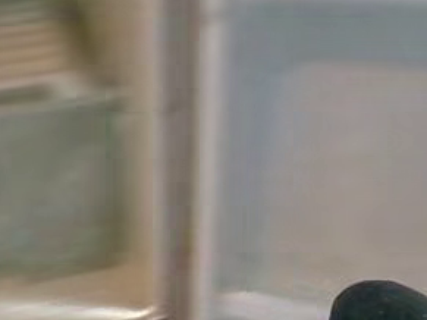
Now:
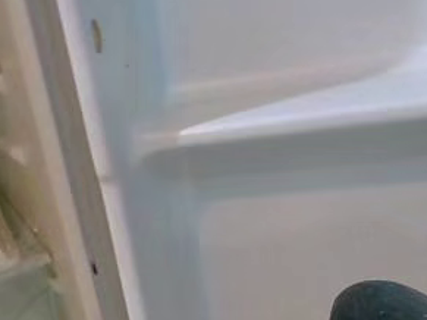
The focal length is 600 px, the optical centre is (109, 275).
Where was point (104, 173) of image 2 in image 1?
[210, 12]
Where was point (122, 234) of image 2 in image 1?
[212, 77]
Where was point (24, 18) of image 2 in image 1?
out of view
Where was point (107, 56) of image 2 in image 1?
out of view
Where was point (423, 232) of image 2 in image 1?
out of view
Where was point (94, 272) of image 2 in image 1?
[167, 114]
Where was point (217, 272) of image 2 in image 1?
[292, 133]
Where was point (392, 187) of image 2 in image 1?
out of view
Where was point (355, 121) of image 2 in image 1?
out of view
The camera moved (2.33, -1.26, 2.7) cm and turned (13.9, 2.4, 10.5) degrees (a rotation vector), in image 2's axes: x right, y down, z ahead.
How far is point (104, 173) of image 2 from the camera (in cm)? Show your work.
In image 1: (210, 12)
Lens distortion: small
Corrected for the turn = (210, 12) rotated by (-13.9, -2.4, -10.5) degrees = (145, 161)
Disparity in x = 145 - 104 = 41 px
Pixels from centre = 145 - 109 = 36 px
Depth = (focal length × move right - pixels from centre × move ahead) / disparity = (600 × 2.33 - 36 × 2.7) / 41 = (1398 - 97.2) / 41 = 1300.8 / 41 = 31.7 cm
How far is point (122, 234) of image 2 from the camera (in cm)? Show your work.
In image 1: (212, 77)
Lens distortion: small
Corrected for the turn = (212, 77) rotated by (-13.9, -2.4, -10.5) degrees = (159, 217)
Disparity in x = 159 - 122 = 37 px
Pixels from centre = 159 - 109 = 50 px
Depth = (focal length × move right - pixels from centre × move ahead) / disparity = (600 × 2.33 - 50 × 2.7) / 37 = (1398 - 135) / 37 = 1263 / 37 = 34.1 cm
